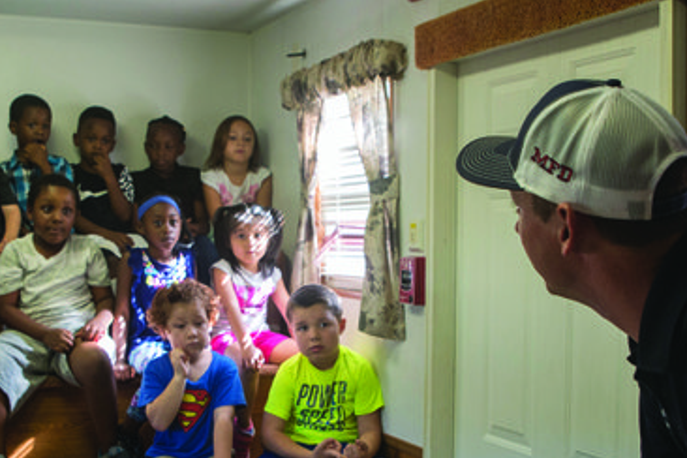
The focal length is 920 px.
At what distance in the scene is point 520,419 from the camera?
2.65 m

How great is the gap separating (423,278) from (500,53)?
30.0 inches

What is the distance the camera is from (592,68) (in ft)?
8.05

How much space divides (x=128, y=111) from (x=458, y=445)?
8.59 ft

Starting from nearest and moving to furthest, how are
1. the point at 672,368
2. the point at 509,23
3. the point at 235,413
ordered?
1. the point at 672,368
2. the point at 509,23
3. the point at 235,413

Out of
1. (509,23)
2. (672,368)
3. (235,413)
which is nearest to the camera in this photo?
(672,368)

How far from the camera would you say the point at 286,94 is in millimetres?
4079

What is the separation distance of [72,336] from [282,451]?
973 millimetres

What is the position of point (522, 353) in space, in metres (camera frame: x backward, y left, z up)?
(-2.65, -0.52, -0.36)

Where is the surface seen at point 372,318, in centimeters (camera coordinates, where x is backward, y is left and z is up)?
(-321, -10, -31)

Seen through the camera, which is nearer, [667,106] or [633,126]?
[633,126]

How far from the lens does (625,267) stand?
3.55 ft

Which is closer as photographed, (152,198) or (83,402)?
(83,402)

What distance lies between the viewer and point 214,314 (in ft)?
10.7

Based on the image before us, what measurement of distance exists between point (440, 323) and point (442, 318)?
19 millimetres

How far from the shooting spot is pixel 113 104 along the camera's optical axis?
183 inches

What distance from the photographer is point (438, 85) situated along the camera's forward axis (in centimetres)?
298

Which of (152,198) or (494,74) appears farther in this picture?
(152,198)

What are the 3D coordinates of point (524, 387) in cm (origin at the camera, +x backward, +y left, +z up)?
(-264, -52, -46)

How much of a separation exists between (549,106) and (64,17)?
3.85 metres

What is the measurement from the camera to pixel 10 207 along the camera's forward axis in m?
4.02

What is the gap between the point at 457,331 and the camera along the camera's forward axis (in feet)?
9.70

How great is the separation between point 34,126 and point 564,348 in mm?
2848
